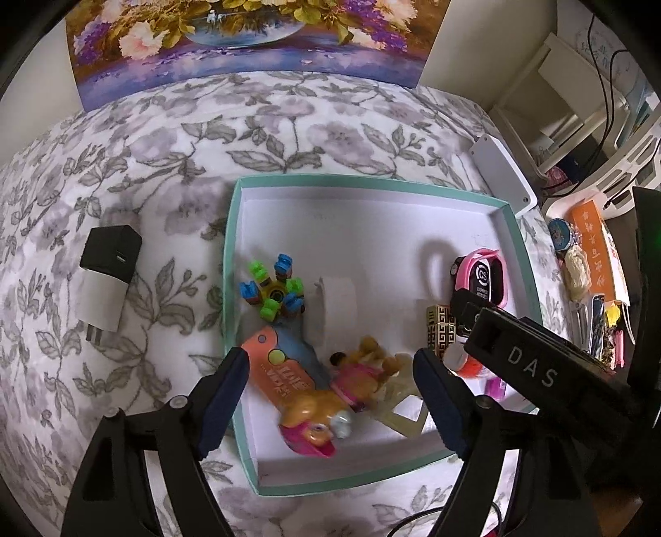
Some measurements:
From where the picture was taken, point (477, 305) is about 128mm away.
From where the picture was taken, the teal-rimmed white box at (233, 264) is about 170mm away.
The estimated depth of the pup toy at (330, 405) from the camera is 128mm.
